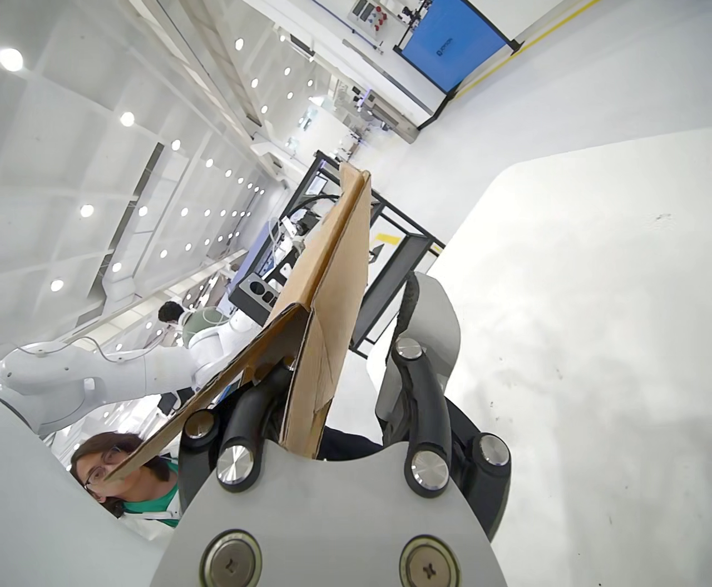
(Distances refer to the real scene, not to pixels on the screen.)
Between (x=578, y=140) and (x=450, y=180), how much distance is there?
48.34 inches

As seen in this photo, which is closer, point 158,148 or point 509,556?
point 509,556

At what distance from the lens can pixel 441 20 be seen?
104.23 inches

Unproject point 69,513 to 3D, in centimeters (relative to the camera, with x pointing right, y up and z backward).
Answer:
(-27.8, -23.3, -27.1)

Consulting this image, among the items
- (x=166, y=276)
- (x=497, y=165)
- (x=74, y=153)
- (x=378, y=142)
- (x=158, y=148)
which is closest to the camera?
(x=497, y=165)

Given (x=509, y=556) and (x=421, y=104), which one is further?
(x=421, y=104)

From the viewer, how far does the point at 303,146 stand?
5376mm

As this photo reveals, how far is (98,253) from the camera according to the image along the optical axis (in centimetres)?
412.8

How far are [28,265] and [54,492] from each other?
4541 millimetres

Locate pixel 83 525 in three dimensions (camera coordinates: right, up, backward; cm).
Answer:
(-26.4, -24.7, -27.3)

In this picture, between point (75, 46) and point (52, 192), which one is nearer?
point (75, 46)

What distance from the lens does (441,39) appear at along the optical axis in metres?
2.861

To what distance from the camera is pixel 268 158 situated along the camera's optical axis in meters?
5.625

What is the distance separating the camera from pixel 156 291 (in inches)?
219.19

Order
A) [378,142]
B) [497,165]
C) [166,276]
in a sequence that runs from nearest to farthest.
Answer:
[497,165]
[378,142]
[166,276]

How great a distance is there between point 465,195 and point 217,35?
399.3 centimetres

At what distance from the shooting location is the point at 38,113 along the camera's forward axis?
7.931 feet

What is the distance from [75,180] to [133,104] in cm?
121.4

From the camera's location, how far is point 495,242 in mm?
506

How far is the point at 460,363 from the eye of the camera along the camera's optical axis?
433 millimetres

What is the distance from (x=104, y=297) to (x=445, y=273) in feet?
19.298

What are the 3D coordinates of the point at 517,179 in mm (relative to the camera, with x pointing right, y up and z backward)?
(398, 247, -535)

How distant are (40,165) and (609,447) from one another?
4.473m
